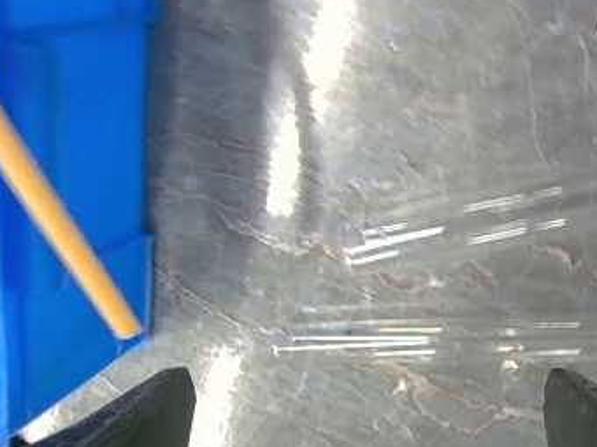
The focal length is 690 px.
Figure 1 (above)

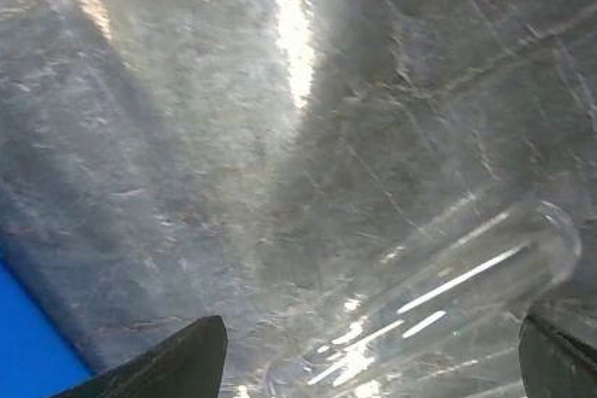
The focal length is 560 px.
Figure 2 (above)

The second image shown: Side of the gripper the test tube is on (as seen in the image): right
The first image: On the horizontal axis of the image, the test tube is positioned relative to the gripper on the right.
